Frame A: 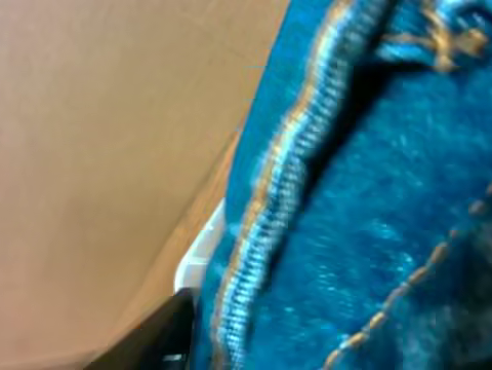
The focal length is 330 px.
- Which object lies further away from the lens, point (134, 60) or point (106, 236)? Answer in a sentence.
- Between point (134, 60) and point (106, 236), the more distant from the lens is point (106, 236).
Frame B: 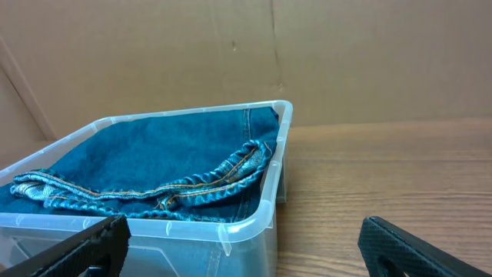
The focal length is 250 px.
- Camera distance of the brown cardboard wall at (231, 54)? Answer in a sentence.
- The scene depth at the brown cardboard wall at (231, 54) is 603 mm.
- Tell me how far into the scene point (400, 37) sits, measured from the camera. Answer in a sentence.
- In this image, the depth of point (400, 37) is roughly 499 mm.
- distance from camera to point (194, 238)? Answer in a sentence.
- In camera coordinates, point (194, 238) has a depth of 176 mm.
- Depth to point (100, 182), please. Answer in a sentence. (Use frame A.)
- Looking through the camera, point (100, 182) is about 473 mm away.
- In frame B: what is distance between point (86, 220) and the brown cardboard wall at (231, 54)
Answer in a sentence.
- A string stretched from point (86, 220) to the brown cardboard wall at (231, 54) would measure 490 mm.
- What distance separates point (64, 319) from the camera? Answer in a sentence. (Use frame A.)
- Point (64, 319) is at a depth of 611 mm.
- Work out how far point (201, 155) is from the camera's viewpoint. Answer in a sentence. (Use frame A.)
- Point (201, 155) lies at roughly 522 mm from the camera.
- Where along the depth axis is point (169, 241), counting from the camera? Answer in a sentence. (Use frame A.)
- The camera is separated from point (169, 241) by 597 mm.
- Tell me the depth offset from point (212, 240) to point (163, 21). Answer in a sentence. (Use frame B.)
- The difference in camera distance, point (163, 21) minus point (212, 240), is 433 mm.
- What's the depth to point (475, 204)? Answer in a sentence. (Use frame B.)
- Seen from the camera, point (475, 204) lies at a depth of 317 mm.
